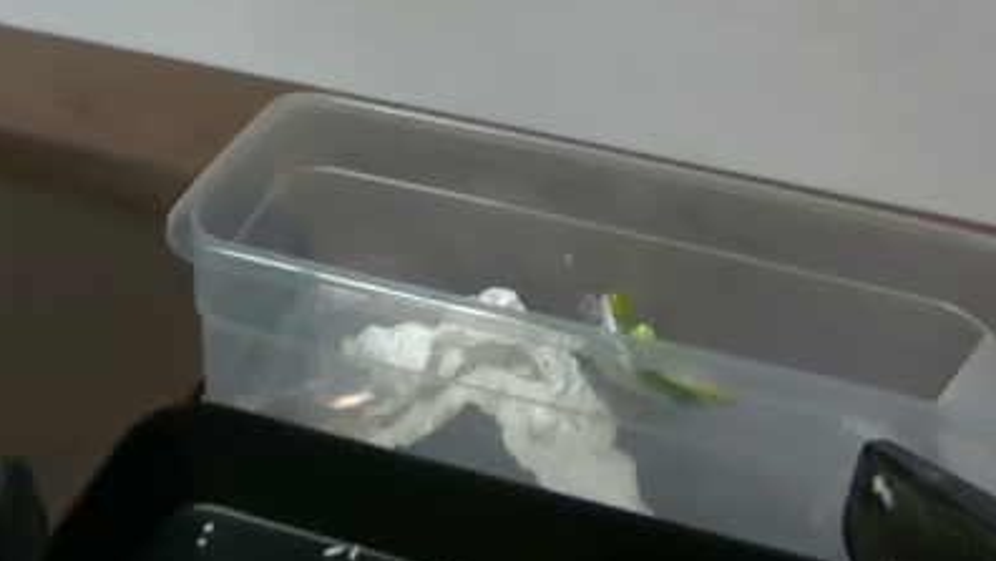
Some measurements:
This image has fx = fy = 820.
* **fingertip distance (the black tray near (x=237, y=501)):** 20.7 centimeters
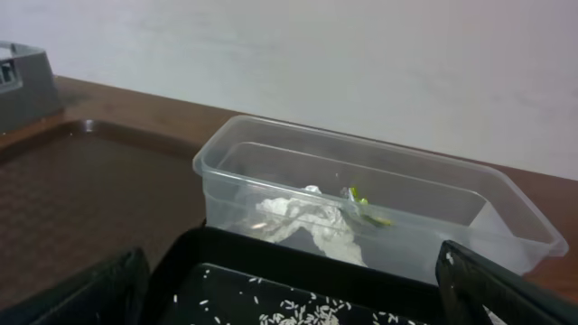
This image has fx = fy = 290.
* **fingertip distance (the black tray near (x=223, y=267)):** 20.8 centimeters
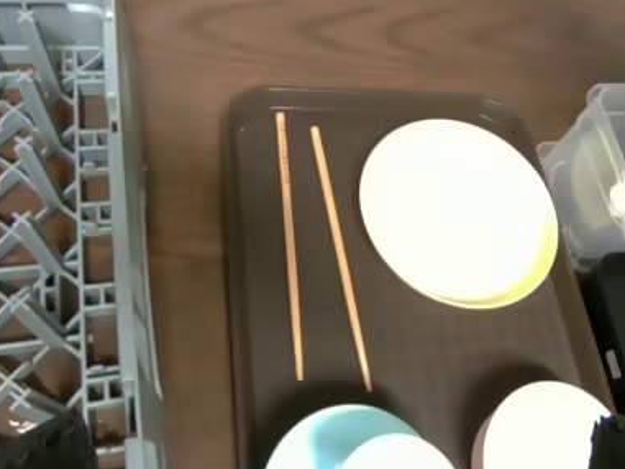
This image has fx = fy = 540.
* **fingertip distance (the black tray near (x=453, y=356)):** 35.1 centimeters
